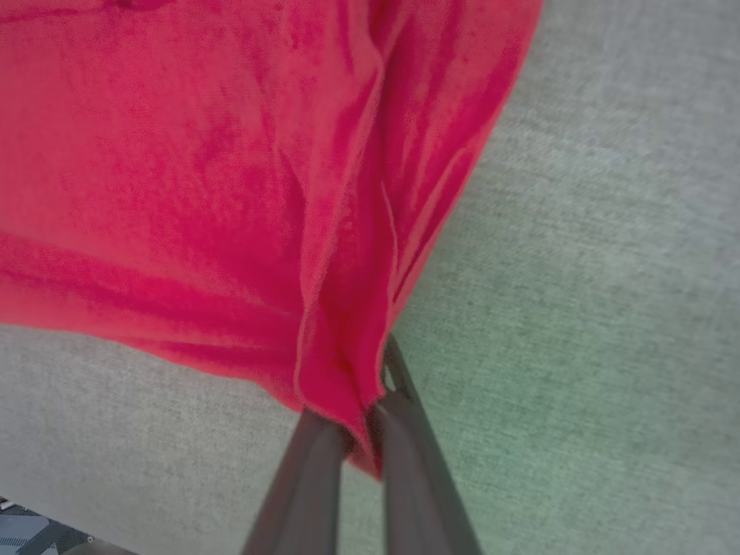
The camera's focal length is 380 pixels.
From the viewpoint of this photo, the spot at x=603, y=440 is 9.8 cm away.
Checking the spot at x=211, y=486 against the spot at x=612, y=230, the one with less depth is the spot at x=612, y=230.
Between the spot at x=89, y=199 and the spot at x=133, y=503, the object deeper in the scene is the spot at x=133, y=503.
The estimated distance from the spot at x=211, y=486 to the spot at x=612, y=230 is 13.9 cm.
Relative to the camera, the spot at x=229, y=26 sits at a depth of 8.3 cm.
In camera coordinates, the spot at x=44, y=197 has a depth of 9.6 cm.
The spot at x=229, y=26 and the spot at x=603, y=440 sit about 13.5 cm from each other.
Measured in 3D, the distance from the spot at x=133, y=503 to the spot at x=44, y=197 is 11.0 cm.
